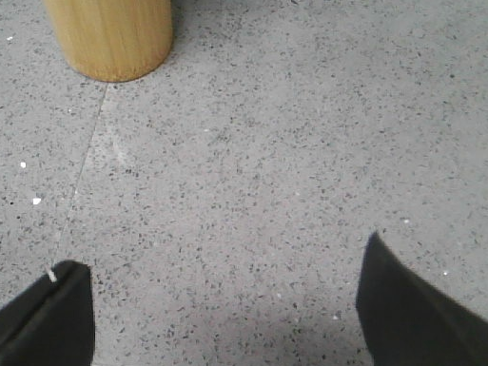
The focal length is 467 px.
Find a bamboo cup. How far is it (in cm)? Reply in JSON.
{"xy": [104, 7], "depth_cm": 26.6}
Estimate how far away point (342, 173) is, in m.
0.29
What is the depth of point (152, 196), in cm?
28.5
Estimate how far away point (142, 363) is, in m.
0.24
